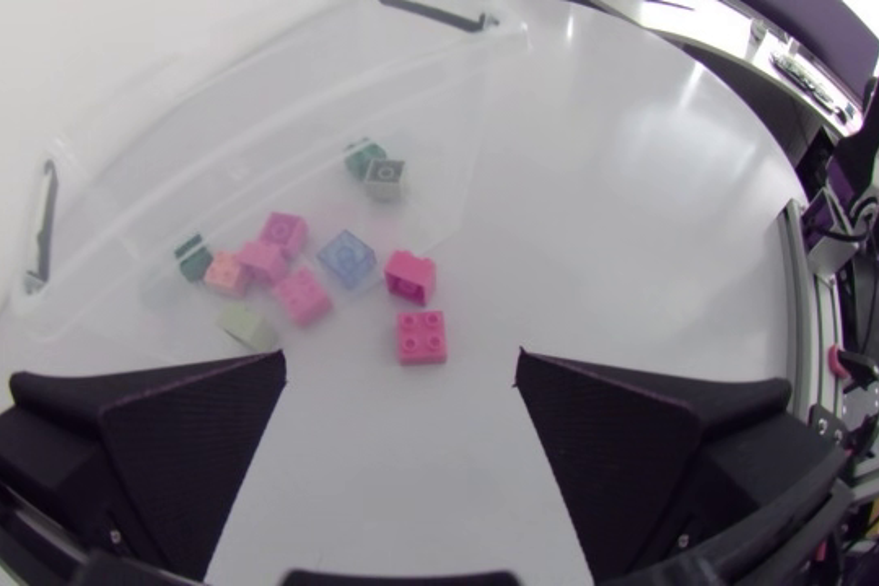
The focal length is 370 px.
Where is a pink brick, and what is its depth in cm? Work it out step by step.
Pixel: (420, 324)
Edge pixels: (422, 313), (422, 363)
Size in the image = 363 - 313 = 50 px
True size ≈ 3.4 cm
Depth = focal length · true size / size in the image = 370 · 3.4 / 50 = 25.2 cm
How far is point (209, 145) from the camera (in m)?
0.41
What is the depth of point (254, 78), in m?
0.50
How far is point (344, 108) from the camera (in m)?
0.13
